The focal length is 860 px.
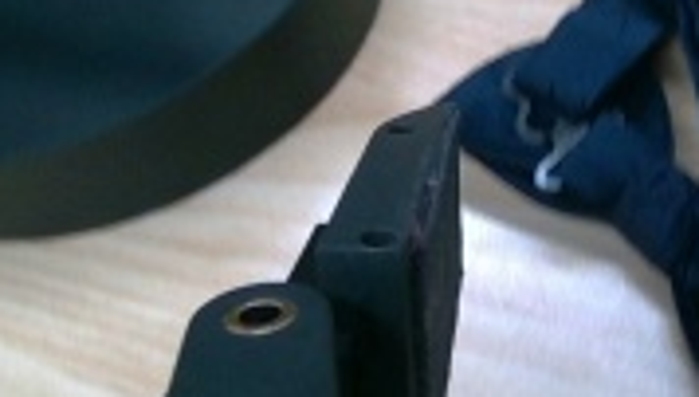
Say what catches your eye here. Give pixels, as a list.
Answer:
- dark blue knotted cloth band (626, 96)

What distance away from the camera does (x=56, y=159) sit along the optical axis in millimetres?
180

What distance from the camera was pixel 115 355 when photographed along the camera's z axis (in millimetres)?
187

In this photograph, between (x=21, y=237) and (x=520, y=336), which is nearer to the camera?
(x=520, y=336)

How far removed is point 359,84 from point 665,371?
0.099 metres

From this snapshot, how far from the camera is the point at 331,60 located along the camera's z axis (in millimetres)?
204

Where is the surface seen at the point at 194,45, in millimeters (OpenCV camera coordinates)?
(-38, -39, 227)

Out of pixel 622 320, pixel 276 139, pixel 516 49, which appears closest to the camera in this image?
pixel 622 320

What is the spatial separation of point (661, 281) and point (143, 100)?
13.1cm

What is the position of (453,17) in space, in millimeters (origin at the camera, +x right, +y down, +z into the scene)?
(27, -46, 214)

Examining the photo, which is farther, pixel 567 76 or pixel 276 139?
pixel 276 139

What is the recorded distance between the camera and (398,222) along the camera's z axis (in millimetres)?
79

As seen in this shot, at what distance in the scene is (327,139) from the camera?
0.202 metres

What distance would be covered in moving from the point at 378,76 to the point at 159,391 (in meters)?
0.085

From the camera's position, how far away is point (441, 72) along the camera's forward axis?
8.08 inches

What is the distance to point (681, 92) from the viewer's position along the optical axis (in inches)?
7.17

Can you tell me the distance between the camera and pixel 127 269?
0.648ft
